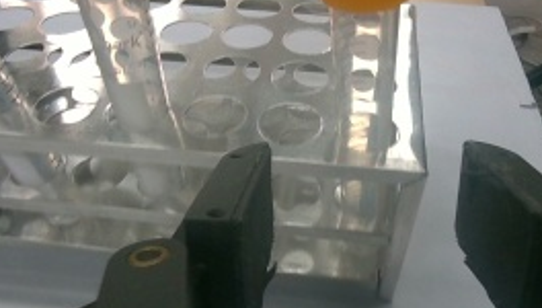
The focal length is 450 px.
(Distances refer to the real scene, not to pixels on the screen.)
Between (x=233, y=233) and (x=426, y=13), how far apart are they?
0.32 metres

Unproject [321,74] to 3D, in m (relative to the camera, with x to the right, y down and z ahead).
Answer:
(0.018, -0.027, 0.157)

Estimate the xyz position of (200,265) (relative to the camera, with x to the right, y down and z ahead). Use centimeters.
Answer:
(-1.2, 1.9, 7.7)

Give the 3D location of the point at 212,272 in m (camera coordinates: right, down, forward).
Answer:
(-0.010, 0.020, 0.077)

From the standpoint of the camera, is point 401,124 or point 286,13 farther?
point 286,13

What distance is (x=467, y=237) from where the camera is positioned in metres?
0.09

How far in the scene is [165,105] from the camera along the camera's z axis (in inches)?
5.54

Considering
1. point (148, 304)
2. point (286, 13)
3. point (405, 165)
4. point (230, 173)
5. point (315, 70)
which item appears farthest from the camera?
point (286, 13)

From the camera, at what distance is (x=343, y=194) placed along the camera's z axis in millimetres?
138

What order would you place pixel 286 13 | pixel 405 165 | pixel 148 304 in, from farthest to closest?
pixel 286 13
pixel 405 165
pixel 148 304

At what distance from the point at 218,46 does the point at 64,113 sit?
5.7cm

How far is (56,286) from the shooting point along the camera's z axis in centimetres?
18.6

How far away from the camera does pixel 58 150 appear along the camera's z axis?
0.463 ft

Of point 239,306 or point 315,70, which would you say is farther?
point 315,70

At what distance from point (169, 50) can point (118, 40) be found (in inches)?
1.94

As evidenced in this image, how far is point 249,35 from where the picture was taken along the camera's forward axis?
0.579ft

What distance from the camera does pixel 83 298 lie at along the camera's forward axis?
0.595 feet

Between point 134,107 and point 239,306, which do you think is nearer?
point 239,306

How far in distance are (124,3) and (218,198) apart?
0.06 m

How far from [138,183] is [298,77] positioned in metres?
0.06

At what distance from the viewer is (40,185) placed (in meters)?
0.16

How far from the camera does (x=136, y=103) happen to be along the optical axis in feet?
0.44

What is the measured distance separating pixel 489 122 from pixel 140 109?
197 mm
